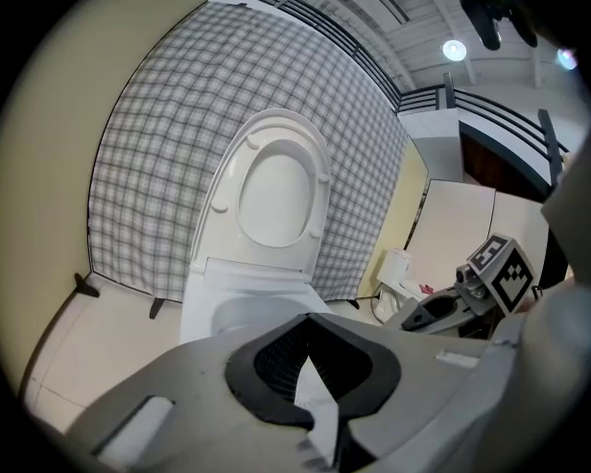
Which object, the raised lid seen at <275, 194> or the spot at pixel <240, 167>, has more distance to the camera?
The raised lid seen at <275, 194>, I'd say.
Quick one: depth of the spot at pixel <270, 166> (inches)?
I'd estimate 16.8 inches.
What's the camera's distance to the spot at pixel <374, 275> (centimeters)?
Looks like 131.6 centimeters.
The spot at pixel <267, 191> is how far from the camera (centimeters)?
43.2 centimeters.
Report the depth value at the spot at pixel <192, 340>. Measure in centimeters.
Roughly 16.5 centimeters from the viewpoint.
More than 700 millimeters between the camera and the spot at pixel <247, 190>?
nope
